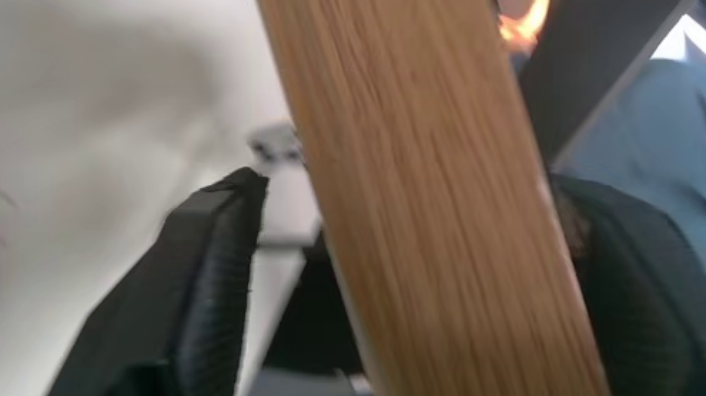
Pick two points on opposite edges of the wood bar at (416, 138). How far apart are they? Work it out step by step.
True size ≈ 3.1 cm
Endpoints: (310, 170), (522, 107)
Apparent size = √((522 - 310)² + (170 - 107)²) = 221 px
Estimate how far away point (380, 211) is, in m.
0.078
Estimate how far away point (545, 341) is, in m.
0.071
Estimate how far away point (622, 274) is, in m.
0.073
